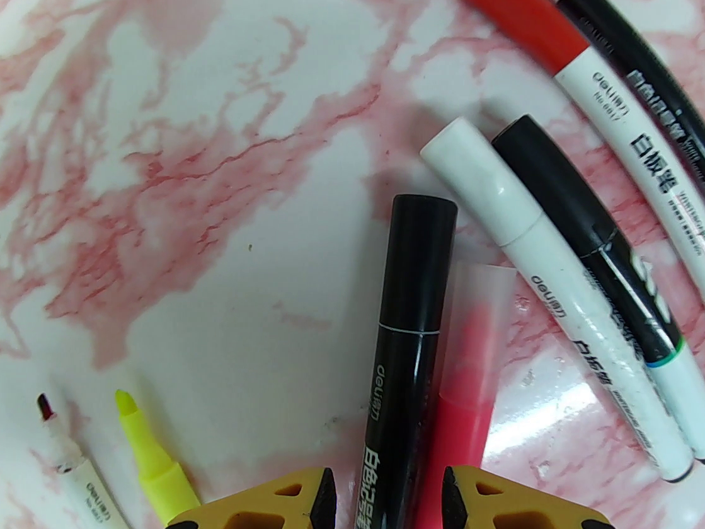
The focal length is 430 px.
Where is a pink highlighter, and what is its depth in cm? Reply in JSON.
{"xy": [481, 288], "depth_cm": 10.2}
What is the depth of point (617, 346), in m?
0.10
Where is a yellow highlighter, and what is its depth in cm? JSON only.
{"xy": [164, 483], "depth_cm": 9.7}
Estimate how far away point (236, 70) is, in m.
0.10
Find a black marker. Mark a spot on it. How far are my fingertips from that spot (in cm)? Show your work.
Where the fingertips would meet: at (364, 469), depth: about 9.2 cm
Black marker: at (422, 221), depth: about 9.7 cm
Ahead = object depth - fingertip depth = 9.7 - 9.2 = 0.5 cm
Right of the fingertips: about 1.3 cm
Down from the fingertips: about -5.7 cm
Total distance = sqrt(ahead^2 + right^2 + down^2) = sqrt(0.5^2 + 1.3^2 + (-5.7)^2) = 5.9 cm
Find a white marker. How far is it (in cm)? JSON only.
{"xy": [458, 154], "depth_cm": 9.6}
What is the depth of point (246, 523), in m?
0.07
